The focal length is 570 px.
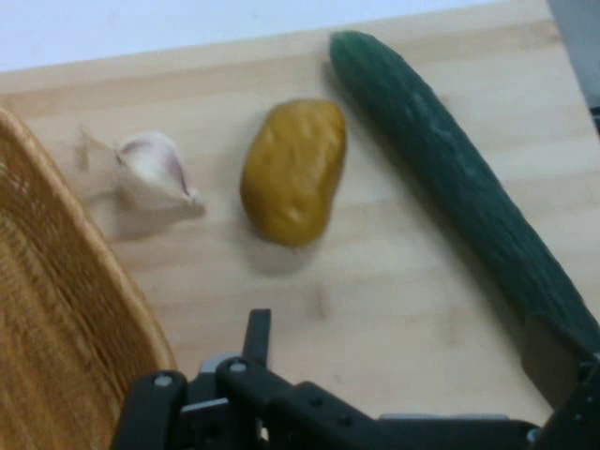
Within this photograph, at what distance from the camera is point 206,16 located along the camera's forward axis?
0.427 metres

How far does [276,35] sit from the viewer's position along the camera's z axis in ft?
1.370

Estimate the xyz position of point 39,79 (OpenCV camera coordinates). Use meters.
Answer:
(-0.188, -0.105, 0.412)

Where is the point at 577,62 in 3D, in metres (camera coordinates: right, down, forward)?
(0.192, -0.112, 0.396)

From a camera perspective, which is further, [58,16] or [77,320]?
[58,16]

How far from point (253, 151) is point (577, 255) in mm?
205

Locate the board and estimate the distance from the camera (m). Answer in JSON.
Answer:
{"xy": [375, 309], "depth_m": 0.341}

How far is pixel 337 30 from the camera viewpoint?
41.7 cm

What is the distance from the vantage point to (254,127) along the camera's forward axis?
389 millimetres

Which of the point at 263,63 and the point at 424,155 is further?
the point at 263,63

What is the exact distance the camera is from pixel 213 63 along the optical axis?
0.411 m

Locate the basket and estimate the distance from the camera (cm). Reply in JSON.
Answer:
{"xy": [66, 328], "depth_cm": 33.5}

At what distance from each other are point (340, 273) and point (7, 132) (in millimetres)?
202

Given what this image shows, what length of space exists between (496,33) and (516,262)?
18.4 cm

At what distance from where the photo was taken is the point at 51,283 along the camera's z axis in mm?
343

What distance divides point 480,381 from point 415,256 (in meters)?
0.080

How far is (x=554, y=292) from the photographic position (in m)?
0.307

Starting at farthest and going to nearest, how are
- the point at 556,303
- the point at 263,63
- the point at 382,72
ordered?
the point at 263,63 → the point at 382,72 → the point at 556,303

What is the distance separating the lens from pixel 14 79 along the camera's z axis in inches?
16.25
